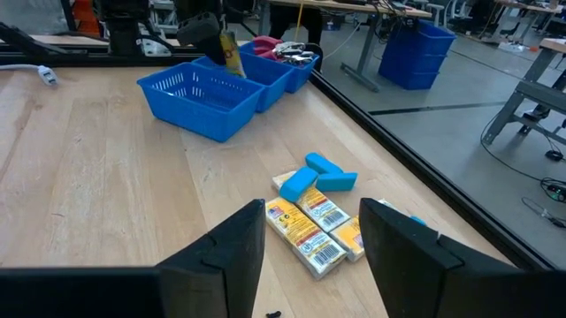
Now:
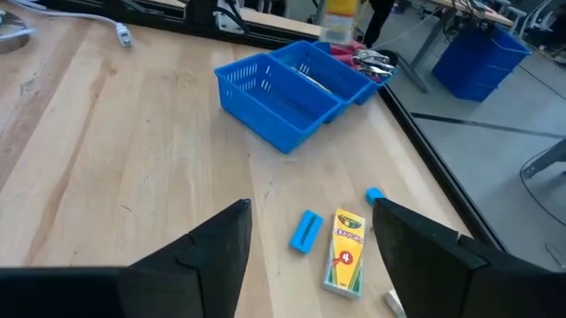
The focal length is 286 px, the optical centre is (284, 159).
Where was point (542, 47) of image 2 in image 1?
[468, 32]
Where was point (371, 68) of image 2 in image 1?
[293, 58]
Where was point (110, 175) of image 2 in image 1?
[40, 190]
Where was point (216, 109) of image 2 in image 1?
[149, 120]
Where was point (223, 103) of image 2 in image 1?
[154, 112]
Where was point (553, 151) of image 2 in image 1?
[501, 115]
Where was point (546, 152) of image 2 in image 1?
[496, 118]
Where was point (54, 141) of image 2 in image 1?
out of view
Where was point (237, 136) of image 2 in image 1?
[172, 137]
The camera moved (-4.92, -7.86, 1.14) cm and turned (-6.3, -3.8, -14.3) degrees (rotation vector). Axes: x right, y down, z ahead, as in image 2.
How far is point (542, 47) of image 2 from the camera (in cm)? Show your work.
In image 1: (468, 32)
Lens distortion: small
Corrected for the turn = (468, 32) rotated by (6.3, 3.8, 14.3) degrees = (539, 43)
Parallax in y = 43 - 47 = -4 px, too small to triangulate
Depth by eye ≈ 494.7 cm
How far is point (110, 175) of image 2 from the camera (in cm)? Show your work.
In image 1: (40, 190)
Lens distortion: small
Corrected for the turn = (40, 190) rotated by (6.3, 3.8, 14.3) degrees = (73, 102)
Parallax in y = 102 - 175 = -73 px
Pixels from centre = 102 - 159 = -57 px
Depth = (focal length * move down - pixels from centre * move ahead) / parallax = (286 * (-7.86) - (-57) * 1.14) / (-73) = (-2247.96 - (-64.98)) / (-73) = -2182.98 / (-73) = 29.9 cm
